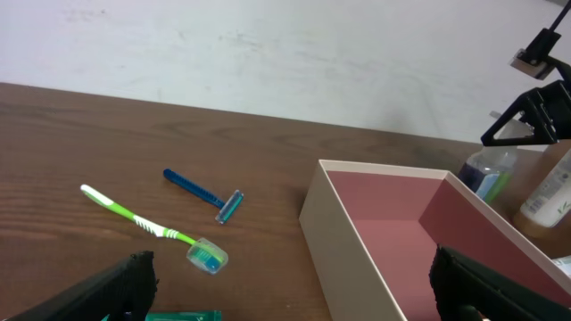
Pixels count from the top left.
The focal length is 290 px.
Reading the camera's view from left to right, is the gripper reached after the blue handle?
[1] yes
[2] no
1
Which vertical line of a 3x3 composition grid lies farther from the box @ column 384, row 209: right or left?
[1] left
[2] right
1
